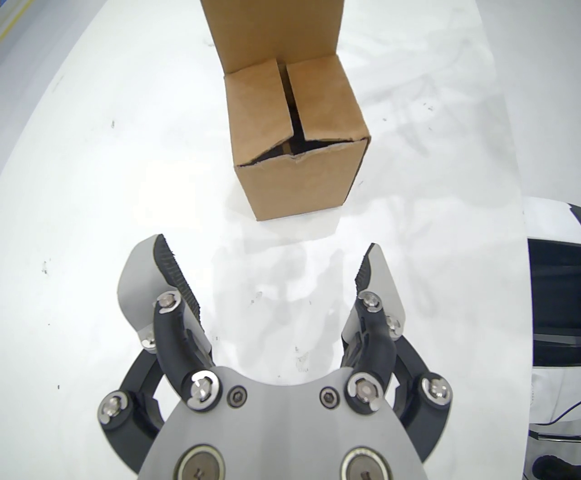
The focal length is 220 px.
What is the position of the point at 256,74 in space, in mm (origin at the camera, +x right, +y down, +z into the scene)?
(-18, -113, 139)

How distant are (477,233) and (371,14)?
1.041ft

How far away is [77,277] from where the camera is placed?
0.199m

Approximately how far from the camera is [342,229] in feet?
0.651

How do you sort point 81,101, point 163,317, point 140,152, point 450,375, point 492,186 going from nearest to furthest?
1. point 163,317
2. point 450,375
3. point 492,186
4. point 140,152
5. point 81,101

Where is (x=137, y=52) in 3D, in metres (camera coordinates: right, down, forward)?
(-0.197, -0.263, 0.273)

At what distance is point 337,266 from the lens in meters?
0.190

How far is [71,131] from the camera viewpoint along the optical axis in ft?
0.804

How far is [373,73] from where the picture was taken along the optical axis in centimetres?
24.2

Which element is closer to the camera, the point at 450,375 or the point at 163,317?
the point at 163,317

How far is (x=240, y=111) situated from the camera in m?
0.134

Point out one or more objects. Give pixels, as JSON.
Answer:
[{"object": "carton", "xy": [295, 150]}]

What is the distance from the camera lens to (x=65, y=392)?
17.3 cm

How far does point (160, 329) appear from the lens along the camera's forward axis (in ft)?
0.231

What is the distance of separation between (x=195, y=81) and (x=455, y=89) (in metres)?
0.304

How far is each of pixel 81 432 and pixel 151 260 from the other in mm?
213

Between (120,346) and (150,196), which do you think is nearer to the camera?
(120,346)

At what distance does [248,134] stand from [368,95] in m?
0.186
